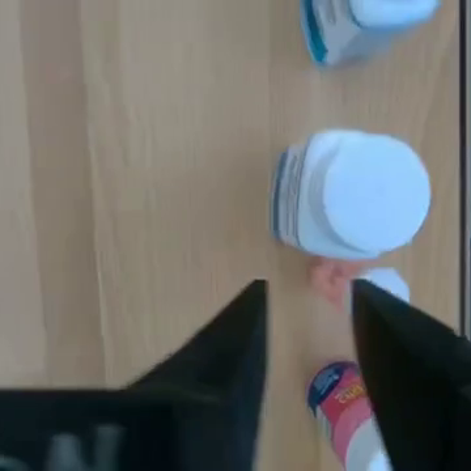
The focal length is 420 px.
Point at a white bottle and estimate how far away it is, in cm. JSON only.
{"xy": [351, 191], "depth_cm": 13.7}
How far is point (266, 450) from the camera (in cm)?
22.7
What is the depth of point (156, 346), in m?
0.210
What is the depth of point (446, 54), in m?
0.225
